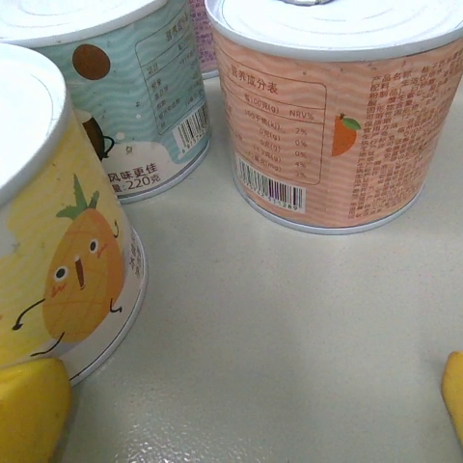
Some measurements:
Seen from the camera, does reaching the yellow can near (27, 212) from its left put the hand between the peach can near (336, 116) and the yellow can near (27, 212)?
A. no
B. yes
A
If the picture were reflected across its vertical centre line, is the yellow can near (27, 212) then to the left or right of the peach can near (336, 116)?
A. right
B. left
A
